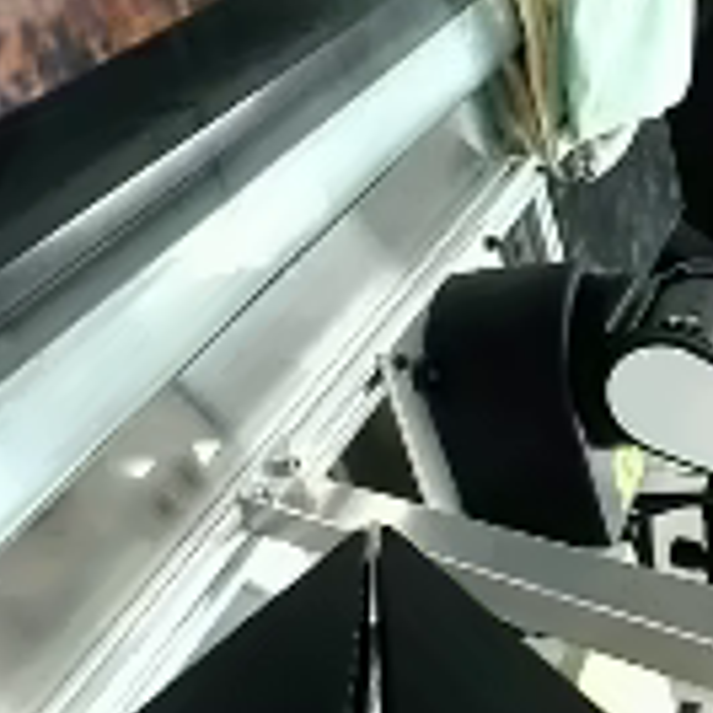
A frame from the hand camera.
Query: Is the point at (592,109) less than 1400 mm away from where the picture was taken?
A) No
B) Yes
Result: B
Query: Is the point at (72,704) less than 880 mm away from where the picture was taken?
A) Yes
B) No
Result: A
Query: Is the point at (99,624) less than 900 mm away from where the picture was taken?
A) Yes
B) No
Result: A
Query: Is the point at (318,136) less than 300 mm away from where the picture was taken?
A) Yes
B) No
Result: B
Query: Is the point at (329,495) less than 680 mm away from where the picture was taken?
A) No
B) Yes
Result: B
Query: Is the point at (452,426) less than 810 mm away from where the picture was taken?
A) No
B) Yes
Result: B
